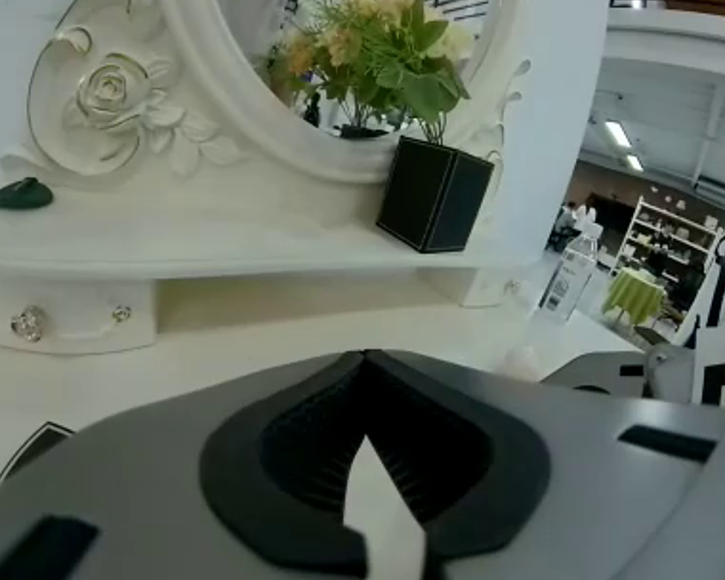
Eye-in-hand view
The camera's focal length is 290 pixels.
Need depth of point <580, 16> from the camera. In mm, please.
approx. 431 millimetres
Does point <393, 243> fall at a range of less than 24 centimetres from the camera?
no
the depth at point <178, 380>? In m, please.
approx. 0.200 metres
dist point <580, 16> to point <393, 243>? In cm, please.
approx. 85.0 centimetres
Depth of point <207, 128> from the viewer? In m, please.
approx. 0.226 metres
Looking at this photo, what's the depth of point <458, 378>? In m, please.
approx. 0.094 metres
